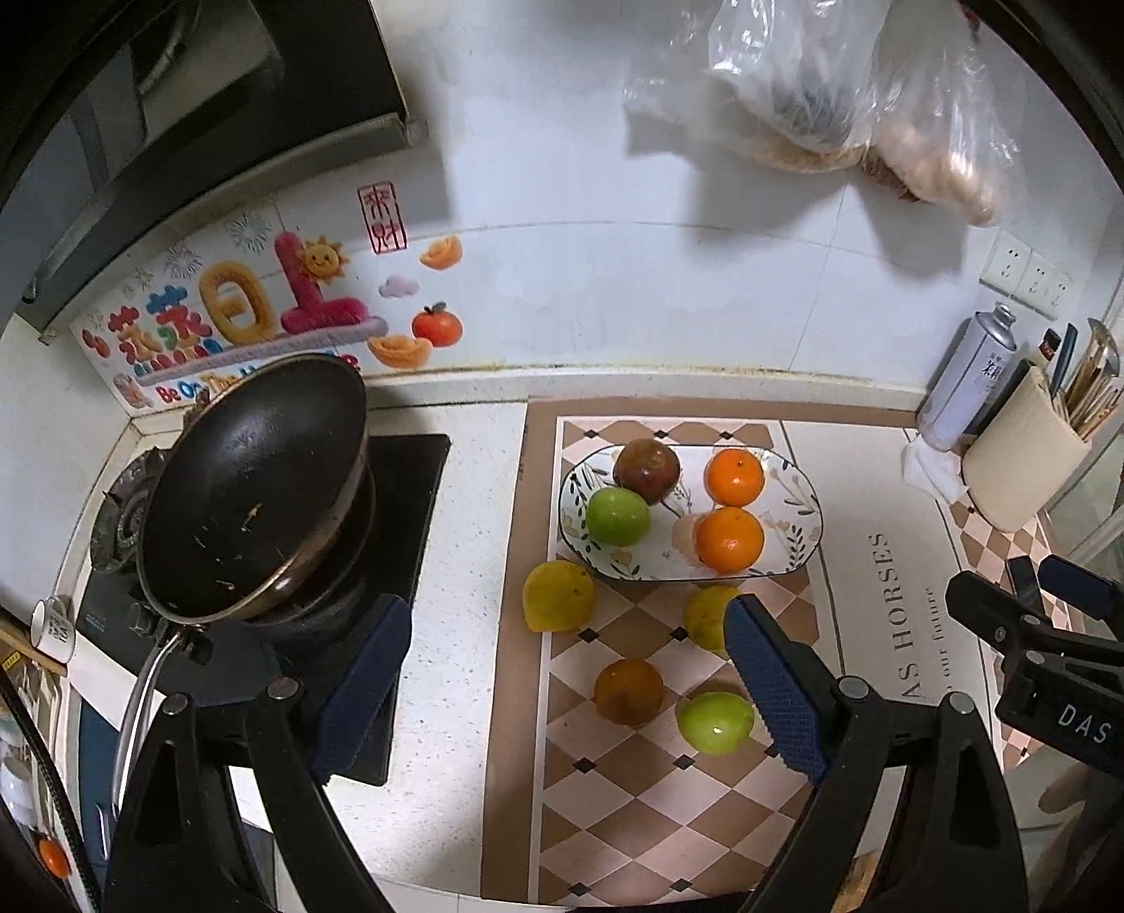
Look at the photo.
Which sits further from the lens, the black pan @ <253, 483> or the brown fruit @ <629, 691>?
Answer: The black pan is more distant.
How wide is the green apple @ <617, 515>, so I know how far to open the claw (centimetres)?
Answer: Probably around 5.9 cm.
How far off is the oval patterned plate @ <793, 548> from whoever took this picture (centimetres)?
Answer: Somewhere near 39.2 cm.
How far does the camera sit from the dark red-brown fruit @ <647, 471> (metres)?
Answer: The dark red-brown fruit @ <647, 471> sits about 0.401 m away.
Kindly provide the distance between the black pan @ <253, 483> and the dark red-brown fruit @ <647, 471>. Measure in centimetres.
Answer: Just about 44.1 cm.
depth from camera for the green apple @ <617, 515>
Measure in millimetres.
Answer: Roughly 379 mm.
